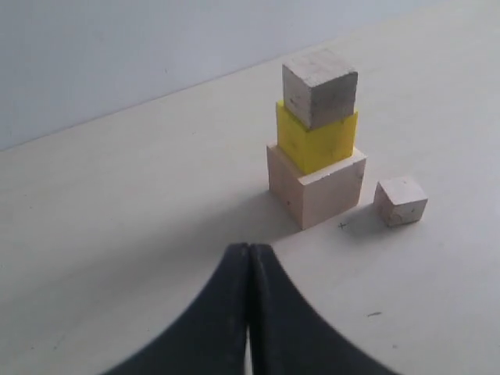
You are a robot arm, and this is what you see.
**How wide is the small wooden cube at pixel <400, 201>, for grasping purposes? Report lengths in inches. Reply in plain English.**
The physical width of the small wooden cube at pixel <400, 201> comes out to 2.2 in.

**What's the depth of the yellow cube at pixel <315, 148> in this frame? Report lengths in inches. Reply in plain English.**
The depth of the yellow cube at pixel <315, 148> is 15.1 in.

